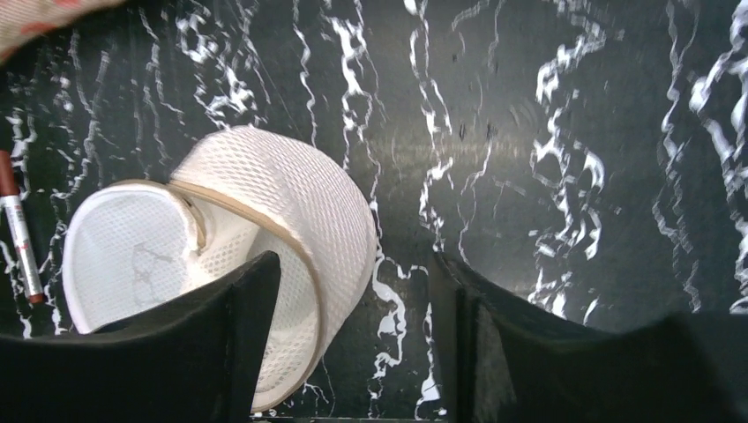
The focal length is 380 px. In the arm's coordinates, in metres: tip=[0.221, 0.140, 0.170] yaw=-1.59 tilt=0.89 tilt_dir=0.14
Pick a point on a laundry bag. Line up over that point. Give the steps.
Laundry bag: pixel (258, 196)
Going straight down, the gripper lands at: (396, 235)
Gap right in the image ≈ -0.049 m
Gap up in the image ≈ 0.026 m
Image right, in the arm's axes = (cos(yaw), sin(yaw)) = (cos(-1.59), sin(-1.59)) = (-0.019, -1.000)
Image up, in the arm's axes = (-sin(yaw), cos(yaw)) = (1.000, -0.019)
Move = gap right × image right + gap up × image up = -0.049 × (-0.019, -1.000) + 0.026 × (1.000, -0.019) = (0.027, 0.049) m
Target = tip + move = (0.221, 0.140) + (0.027, 0.049) = (0.248, 0.189) m
Length of the move = √(0.027² + 0.049²) = 0.056 m
Lined up before the move (within 0.02 m)? 0.056 ≥ 0.02, so no
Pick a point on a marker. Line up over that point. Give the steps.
Marker: pixel (9, 189)
Going straight down, the gripper lands at: (396, 235)
Gap right in the image ≈ -0.349 m
Gap up in the image ≈ 0.039 m
Image right, in the arm's axes = (cos(yaw), sin(yaw)) = (cos(-1.59), sin(-1.59)) = (-0.019, -1.000)
Image up, in the arm's axes = (-sin(yaw), cos(yaw)) = (1.000, -0.019)
Move = gap right × image right + gap up × image up = -0.349 × (-0.019, -1.000) + 0.039 × (1.000, -0.019) = (0.046, 0.348) m
Target = tip + move = (0.221, 0.140) + (0.046, 0.348) = (0.267, 0.488) m
Length of the move = √(0.046² + 0.348²) = 0.351 m
Lined up before the move (within 0.02 m)? 0.351 ≥ 0.02, so no
